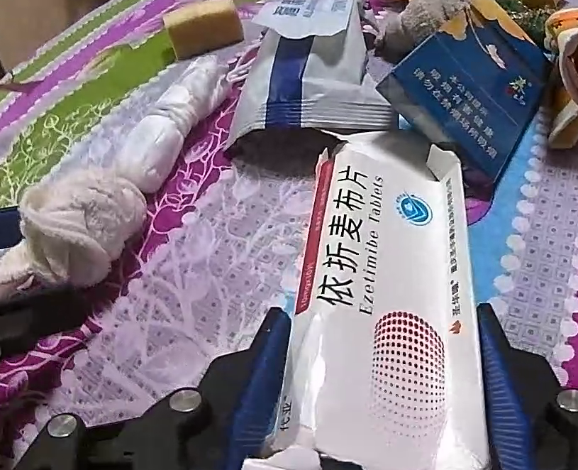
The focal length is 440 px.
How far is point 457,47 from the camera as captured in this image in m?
0.157

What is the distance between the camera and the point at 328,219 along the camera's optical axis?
0.414 ft

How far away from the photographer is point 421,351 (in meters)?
0.104

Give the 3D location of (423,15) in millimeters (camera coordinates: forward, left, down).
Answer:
(194, -64, -111)

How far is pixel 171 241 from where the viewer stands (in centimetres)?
16.9

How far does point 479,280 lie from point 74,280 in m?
0.141

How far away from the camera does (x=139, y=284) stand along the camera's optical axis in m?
0.159

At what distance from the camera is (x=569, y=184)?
0.476 feet

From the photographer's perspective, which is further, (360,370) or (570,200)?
(570,200)

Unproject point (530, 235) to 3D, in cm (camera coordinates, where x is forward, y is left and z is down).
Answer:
(13.6, -8.4, 0.1)

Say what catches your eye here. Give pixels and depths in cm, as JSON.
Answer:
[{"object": "foil pouch", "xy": [309, 69], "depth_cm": 16.9}, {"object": "orange wrapper", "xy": [571, 77], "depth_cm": 13.4}, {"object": "blue booklet-like pack", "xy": [465, 90], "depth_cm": 15.4}, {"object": "fluffy sock", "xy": [75, 232], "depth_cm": 13.9}, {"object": "white tablet box", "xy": [380, 317], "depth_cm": 10.8}]

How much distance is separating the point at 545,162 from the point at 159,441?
0.168 meters

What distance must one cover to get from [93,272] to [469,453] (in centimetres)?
13.3

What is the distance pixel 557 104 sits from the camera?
0.543ft

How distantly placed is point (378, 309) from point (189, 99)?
140 mm

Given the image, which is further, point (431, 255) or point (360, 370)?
point (431, 255)

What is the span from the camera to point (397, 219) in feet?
0.431

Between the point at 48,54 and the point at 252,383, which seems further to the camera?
the point at 48,54
